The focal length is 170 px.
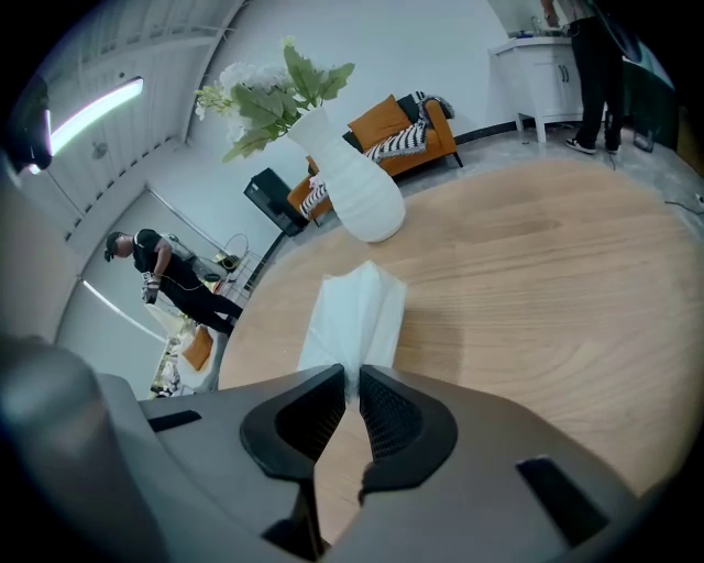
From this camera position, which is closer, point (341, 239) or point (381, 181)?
point (381, 181)

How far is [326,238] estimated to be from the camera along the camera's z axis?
0.402 metres

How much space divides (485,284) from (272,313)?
0.387 meters

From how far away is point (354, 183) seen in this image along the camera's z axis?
0.627 feet

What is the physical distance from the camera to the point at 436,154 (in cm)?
90.0

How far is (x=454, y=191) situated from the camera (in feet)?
0.701

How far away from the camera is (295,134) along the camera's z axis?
0.485ft

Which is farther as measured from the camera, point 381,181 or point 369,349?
point 381,181

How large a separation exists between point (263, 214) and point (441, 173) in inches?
109.40

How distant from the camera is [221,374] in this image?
380 mm

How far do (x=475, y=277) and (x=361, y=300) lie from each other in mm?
112

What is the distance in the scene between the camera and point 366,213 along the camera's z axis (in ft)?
0.707

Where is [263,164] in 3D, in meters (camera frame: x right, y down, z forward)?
(-1.220, -1.661, 1.848)

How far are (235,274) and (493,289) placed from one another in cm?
292.9

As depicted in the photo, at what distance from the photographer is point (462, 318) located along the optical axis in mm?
126

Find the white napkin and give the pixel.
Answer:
[355, 308]

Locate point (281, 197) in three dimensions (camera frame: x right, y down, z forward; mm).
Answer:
(-987, -1217, 2067)

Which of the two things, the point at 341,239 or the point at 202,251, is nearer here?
the point at 341,239
